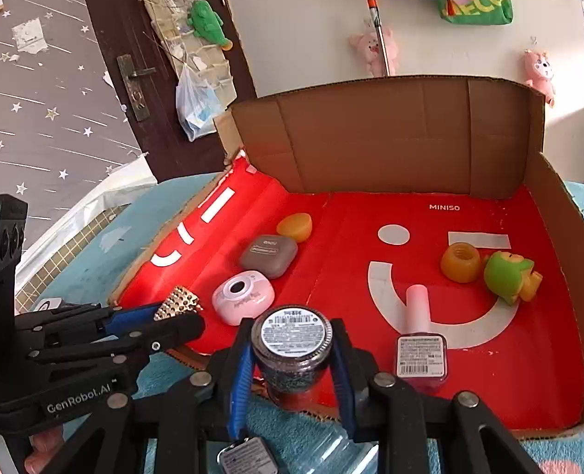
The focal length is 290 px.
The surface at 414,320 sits 6.8 in from the camera.
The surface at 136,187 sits 30.1 in from the camera.
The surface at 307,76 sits 49.1 in from the camera.
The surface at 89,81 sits 22.4 in from the camera.
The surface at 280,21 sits 42.9 in from the camera.
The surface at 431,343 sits 5.9 in from the camera.
